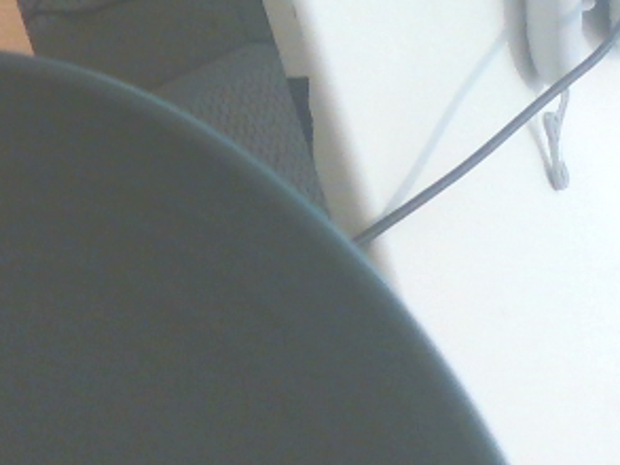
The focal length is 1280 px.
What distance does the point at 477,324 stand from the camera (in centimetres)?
55.7

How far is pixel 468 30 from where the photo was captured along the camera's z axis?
0.617m

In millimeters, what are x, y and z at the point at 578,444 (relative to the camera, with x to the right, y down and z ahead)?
(125, 99, 594)

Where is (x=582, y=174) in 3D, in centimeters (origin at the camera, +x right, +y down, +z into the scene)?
(14.4, -3.1, 67.8)

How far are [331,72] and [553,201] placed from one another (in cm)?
17.6

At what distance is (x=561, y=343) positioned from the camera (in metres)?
0.608

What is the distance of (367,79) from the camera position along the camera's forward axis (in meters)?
0.537

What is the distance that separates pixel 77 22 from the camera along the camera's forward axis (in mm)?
742

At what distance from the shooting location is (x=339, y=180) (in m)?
0.515

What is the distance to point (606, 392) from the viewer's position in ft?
2.067

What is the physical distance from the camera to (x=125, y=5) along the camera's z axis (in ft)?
2.354

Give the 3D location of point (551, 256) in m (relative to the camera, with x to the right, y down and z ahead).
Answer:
(0.118, 0.012, 0.624)

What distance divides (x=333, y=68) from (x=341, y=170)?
0.042 meters

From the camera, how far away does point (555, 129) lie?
0.652 metres

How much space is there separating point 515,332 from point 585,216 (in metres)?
0.114
